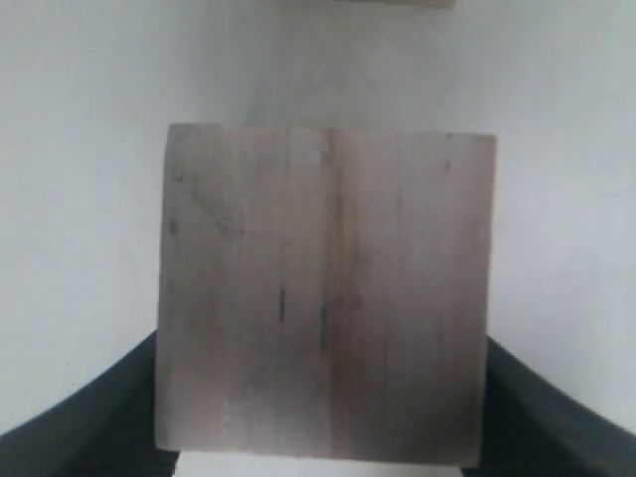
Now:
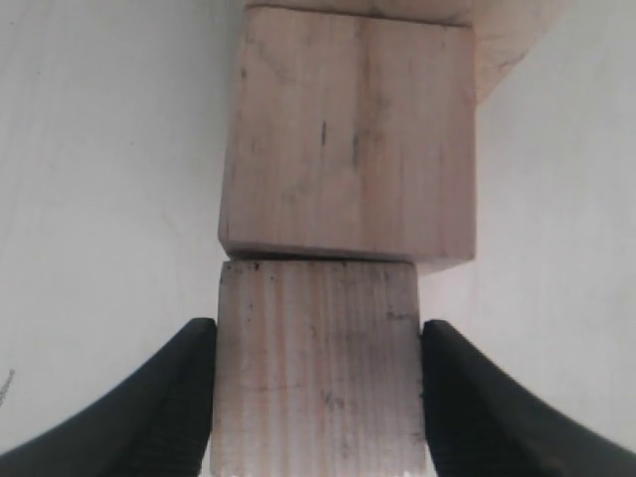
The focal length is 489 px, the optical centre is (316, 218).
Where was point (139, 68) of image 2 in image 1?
out of view
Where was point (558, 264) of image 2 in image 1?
[576, 127]
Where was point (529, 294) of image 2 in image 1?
[541, 163]
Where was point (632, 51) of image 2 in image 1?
out of view
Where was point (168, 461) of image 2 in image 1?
on the gripper
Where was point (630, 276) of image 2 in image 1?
out of view
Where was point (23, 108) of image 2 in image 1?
out of view
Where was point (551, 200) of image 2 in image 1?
[567, 54]
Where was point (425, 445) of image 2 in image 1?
on the gripper
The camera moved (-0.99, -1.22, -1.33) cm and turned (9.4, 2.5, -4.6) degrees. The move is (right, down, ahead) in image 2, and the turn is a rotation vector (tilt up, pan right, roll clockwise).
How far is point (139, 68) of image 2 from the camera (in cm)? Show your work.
Match in image 1: out of view, so can't triangulate
Estimated depth ≈ 17.5 cm
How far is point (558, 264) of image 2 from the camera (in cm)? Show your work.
Match in image 1: (576, 127)
Lens distortion: small
Without the rotation = (576, 127) rotated by (-9.4, -2.5, 4.6) degrees = (549, 229)
Parallax in y = 229 − 264 = -35 px
Pixels from centre = 229 − 218 = 11 px
Depth = (focal length × move down − pixels from centre × move ahead) / parallax = (489 × (-1.22) − 11 × (-1.33)) / (-35) = (-596.58 − (-14.63)) / (-35) = -581.95 / (-35) = 16.6 cm
